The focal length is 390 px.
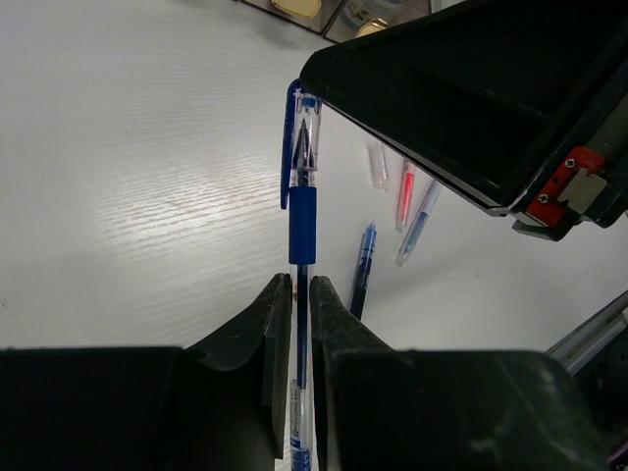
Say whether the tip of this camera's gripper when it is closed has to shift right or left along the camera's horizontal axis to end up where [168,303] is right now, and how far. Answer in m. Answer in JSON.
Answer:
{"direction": "left", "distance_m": 0.086}

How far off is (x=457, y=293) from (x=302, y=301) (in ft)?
0.81

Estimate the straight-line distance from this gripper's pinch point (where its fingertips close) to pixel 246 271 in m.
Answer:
0.12

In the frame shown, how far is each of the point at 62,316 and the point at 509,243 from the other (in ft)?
1.29

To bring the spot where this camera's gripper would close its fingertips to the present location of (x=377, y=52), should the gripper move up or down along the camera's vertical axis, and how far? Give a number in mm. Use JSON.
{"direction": "up", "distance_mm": 77}

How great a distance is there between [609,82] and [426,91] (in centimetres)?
4.5

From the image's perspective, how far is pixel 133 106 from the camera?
25.9 centimetres

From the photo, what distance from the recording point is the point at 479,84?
0.11 m

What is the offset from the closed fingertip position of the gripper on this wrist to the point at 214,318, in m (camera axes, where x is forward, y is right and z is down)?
(0.097, -0.060, 0.033)

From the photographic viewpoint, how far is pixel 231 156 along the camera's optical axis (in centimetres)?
28.2

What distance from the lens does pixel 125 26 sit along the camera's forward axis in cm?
27.1

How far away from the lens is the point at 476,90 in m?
0.11

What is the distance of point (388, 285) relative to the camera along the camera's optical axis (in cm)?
31.5

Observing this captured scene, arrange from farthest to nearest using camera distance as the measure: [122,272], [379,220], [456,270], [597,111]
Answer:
[456,270], [379,220], [122,272], [597,111]

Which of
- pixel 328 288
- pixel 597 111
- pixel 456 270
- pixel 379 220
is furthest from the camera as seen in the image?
pixel 456 270

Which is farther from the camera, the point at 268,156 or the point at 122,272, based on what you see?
the point at 268,156

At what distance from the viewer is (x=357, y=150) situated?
0.34 metres

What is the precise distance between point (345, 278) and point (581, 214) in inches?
8.42

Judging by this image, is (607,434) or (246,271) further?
(607,434)

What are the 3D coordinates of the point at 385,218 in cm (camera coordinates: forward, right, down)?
(33.2, 5.9, -2.0)

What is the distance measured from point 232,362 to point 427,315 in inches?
11.15

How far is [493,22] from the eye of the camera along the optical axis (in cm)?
11.2

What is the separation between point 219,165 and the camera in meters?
0.28

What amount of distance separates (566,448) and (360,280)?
27.0 cm

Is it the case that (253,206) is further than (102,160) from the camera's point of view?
Yes

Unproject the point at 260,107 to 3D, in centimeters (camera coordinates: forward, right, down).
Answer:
(30.5, -4.5, -10.7)

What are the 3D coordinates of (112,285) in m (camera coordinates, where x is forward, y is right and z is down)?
(0.225, -0.121, 0.026)
